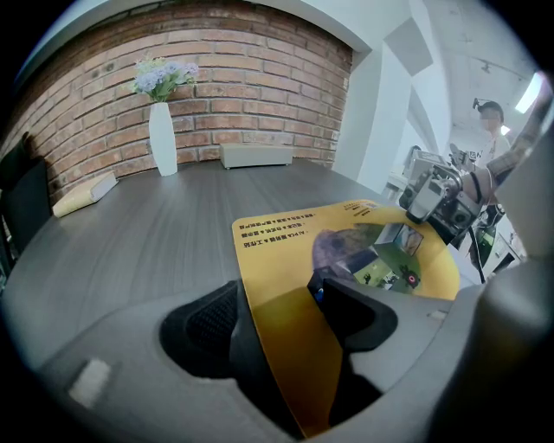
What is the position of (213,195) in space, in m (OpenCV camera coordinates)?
(-0.129, -0.045, 0.235)

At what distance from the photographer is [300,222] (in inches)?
7.43

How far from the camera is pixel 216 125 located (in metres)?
0.401

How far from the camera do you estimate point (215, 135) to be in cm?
42.1

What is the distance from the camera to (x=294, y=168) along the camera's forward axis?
1.469ft

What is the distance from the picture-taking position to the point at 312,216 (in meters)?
0.205

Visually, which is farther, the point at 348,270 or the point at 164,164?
the point at 164,164

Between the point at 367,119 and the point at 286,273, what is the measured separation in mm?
772

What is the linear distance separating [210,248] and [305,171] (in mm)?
386

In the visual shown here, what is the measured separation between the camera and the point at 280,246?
0.149 m

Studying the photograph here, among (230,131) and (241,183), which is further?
(230,131)

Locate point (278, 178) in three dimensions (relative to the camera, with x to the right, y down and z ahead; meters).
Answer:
(-0.004, -0.104, 0.337)

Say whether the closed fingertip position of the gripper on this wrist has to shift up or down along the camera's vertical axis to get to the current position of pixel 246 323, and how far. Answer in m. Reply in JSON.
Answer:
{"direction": "down", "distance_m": 0.028}

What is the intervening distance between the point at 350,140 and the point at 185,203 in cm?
79.1

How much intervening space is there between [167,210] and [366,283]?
0.985ft

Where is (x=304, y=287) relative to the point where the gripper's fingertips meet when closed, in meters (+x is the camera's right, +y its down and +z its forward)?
(0.014, 0.011, 0.001)

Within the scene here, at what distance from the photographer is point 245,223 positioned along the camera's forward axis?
17.5 cm

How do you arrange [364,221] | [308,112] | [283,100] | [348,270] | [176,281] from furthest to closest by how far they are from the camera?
[308,112] > [283,100] > [364,221] > [348,270] > [176,281]

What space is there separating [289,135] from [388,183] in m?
0.924

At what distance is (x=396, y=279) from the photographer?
0.380ft

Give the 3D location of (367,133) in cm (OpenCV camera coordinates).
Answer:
(43.1, -41.7, 50.6)

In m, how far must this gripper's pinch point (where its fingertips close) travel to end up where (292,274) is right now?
0.012

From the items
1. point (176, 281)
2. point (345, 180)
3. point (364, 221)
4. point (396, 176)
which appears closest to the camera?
point (176, 281)

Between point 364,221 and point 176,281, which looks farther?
point 364,221

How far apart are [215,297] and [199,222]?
0.138 m

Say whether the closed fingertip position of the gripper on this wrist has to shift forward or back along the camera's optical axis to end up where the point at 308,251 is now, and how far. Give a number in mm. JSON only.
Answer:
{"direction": "forward", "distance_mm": 37}

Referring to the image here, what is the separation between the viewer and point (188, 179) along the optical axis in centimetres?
29.3
